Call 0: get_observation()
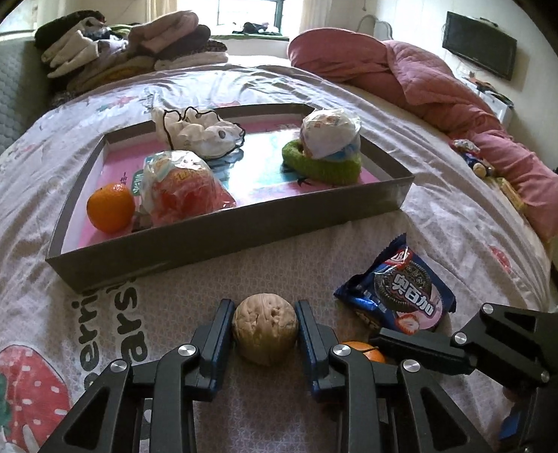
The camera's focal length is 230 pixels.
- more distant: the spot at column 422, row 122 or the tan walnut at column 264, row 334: The spot at column 422, row 122.
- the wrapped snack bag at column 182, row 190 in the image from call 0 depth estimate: 12.5 cm.
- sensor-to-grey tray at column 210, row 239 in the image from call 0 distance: 13.7 cm.
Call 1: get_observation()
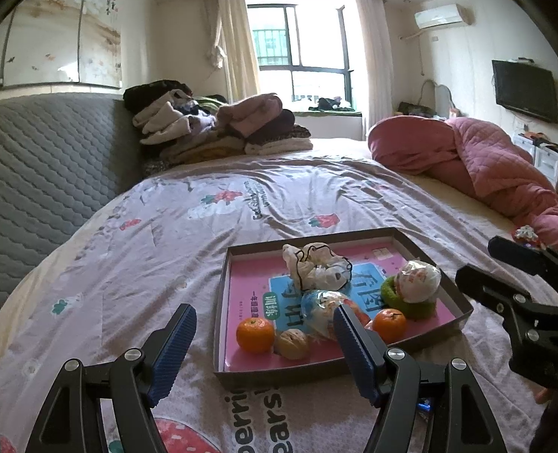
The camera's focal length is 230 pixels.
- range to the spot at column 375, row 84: 243.4 cm.
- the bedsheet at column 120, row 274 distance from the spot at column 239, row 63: 260.9 cm.
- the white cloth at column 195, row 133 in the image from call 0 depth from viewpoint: 19.3 cm.
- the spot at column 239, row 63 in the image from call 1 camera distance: 210.3 cm.
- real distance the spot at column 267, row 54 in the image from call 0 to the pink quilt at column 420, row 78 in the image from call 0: 257.2 cm.
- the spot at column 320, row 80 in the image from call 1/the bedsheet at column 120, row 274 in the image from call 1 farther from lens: The spot at column 320, row 80 in the image from call 1.
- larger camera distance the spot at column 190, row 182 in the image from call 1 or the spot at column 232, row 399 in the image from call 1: The spot at column 190, row 182 in the image from call 1.
